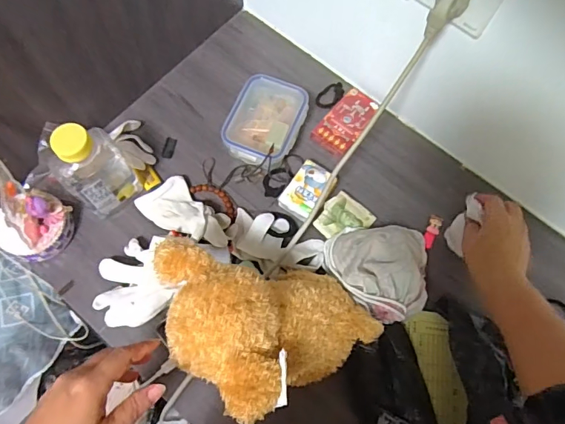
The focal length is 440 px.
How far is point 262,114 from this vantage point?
0.631 m

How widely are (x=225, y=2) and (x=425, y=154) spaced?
15.74 inches

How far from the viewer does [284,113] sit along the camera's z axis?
2.044ft

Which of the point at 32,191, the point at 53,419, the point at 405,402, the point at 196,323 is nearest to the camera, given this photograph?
the point at 53,419

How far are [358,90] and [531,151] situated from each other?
26.3cm

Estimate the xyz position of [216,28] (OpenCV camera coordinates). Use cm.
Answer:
(-10.9, -30.5, 73.2)

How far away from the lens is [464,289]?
57.7 centimetres

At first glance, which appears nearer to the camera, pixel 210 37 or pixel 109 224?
pixel 109 224

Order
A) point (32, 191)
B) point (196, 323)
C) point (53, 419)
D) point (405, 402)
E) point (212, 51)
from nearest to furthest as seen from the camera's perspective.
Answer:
1. point (53, 419)
2. point (196, 323)
3. point (405, 402)
4. point (32, 191)
5. point (212, 51)

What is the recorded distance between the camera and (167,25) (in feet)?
2.079

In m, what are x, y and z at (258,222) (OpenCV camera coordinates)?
(-0.032, 0.014, 0.585)

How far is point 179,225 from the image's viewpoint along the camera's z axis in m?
0.587

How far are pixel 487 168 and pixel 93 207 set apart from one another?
551mm

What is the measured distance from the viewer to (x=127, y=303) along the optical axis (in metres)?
0.552

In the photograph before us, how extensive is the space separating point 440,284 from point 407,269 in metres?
0.105

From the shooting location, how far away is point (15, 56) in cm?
46.5

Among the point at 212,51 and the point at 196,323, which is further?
the point at 212,51

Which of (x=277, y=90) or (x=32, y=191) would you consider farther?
(x=277, y=90)

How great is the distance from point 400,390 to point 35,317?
0.727m

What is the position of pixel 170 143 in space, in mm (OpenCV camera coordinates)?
(-165, -101, 650)

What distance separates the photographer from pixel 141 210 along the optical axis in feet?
1.990

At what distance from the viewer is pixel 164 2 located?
59.3 centimetres

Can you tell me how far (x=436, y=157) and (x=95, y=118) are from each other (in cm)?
50.6
